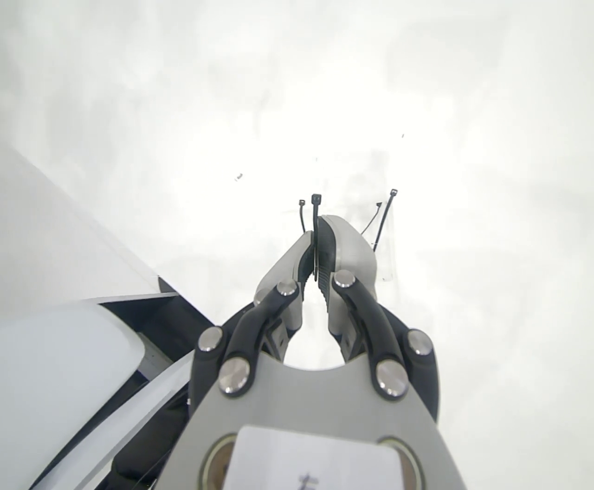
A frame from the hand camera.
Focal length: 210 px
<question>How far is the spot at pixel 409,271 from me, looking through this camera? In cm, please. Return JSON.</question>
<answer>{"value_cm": 20.0}</answer>
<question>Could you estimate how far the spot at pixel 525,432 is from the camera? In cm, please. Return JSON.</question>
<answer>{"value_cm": 20.6}</answer>
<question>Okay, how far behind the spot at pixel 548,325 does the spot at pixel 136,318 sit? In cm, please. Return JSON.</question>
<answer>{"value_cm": 35.0}</answer>
